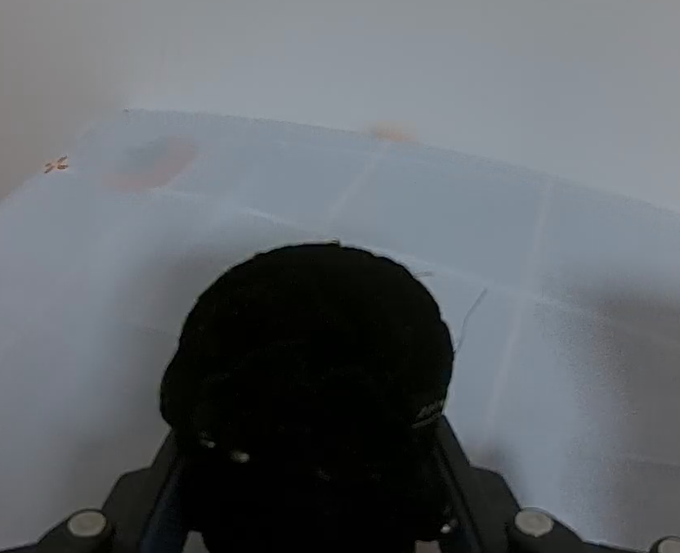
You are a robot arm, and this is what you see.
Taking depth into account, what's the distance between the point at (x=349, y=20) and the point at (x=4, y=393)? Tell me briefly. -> Close to 9.0 inches.
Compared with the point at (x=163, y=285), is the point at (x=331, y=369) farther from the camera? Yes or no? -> no
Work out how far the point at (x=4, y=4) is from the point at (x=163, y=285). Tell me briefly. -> It's about 11.0 inches.
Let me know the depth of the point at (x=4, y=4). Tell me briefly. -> The point at (x=4, y=4) sits about 10.6 inches away.
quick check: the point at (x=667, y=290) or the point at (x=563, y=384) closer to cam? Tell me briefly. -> The point at (x=563, y=384), it seems.
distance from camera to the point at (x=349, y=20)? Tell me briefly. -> 9.1 inches or so.
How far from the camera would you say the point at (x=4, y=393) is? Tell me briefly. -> The point at (x=4, y=393) sits about 6.1 inches away.
